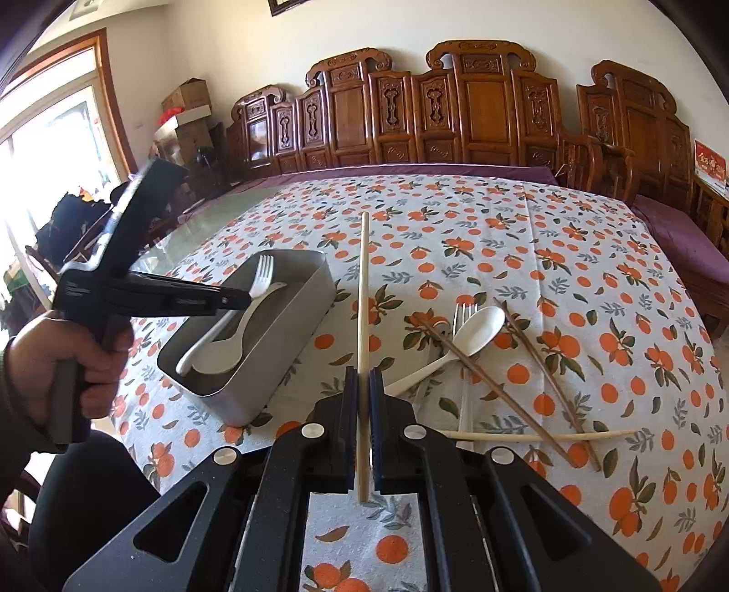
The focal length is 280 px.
The white spoon at (479, 334) and the orange-print cloth at (546, 254): which is further from the camera?
The orange-print cloth

In this picture, how far from the camera is the box at (291, 337)? (Unit: centimetres)
26.0 centimetres

The spot at pixel (241, 83) — depth? (Unit: centimetres)
135.7 centimetres

Tell me how far into the scene the spot at pixel (165, 148) sits, measured from the camera. (Unit: centimetres)
141.5 centimetres

